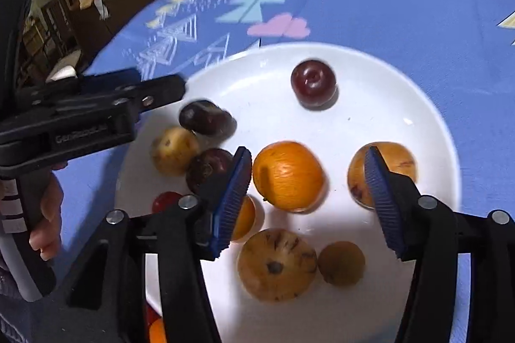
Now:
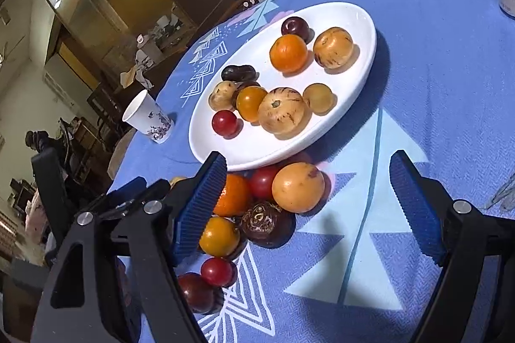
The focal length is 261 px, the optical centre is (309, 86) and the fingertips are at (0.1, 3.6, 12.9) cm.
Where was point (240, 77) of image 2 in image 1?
[208, 127]
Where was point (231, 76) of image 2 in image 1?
[193, 121]
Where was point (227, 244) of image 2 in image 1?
out of view
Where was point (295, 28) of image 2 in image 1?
[317, 84]
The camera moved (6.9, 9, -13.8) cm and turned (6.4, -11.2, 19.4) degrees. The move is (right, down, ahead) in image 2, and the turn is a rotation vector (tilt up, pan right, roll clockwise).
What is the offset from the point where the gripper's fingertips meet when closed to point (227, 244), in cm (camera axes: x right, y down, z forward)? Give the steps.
Same point in image 1: out of view, so can't triangulate
Estimated depth ≈ 17.9 cm
Right of the camera ≈ -6.8 cm
Down from the camera ≈ 13.0 cm
Offset = (right, down, depth) − fingertips = (-6.8, 13.0, 17.9) − (0.1, 3.6, 12.9) = (-6.9, 9.4, 5.0) cm
Would closing now pinch that exact spot? no
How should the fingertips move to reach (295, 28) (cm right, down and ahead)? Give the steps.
Same point in image 1: (317, 84)
Lens distortion: small
With the camera's turn undone = (317, 84) rotated by (-6.4, 11.2, -19.4) degrees = (372, 102)
Disparity in x = 372 − 295 = 77 px
Pixels from centre = 372 − 309 = 63 px
Depth = (focal length × move right − pixels from centre × move ahead) / disparity = (261 × 6.9 − 63 × (-13.8)) / 77 = (1800.9 − (-869.4)) / 77 = 2670.3 / 77 = 34.7 cm
Right of the camera = (x − centre x) × depth / focal length = (295 − 309) × 34.7 / 261 = -1.9 cm
Down from the camera = (y − centre y) × depth / focal length = (28 − 86) × 34.7 / 261 = -7.7 cm
Offset = (right, down, depth) − fingertips = (-1.9, -7.7, 34.7) − (0.1, 3.6, 12.9) = (-2.0, -11.3, 21.8) cm
Would closing now pinch that exact spot? no
